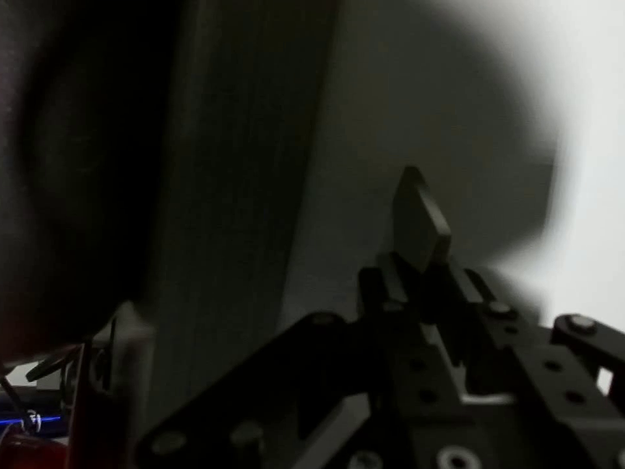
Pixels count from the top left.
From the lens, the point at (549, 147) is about 0.17 m away.
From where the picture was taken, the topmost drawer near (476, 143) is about 0.16 m away.
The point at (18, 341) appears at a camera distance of 0.19 m.
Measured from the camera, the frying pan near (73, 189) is 0.17 m away.
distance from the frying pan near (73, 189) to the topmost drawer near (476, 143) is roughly 0.14 m
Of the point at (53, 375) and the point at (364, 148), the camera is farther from the point at (53, 375).
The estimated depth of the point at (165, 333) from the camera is 0.15 m.
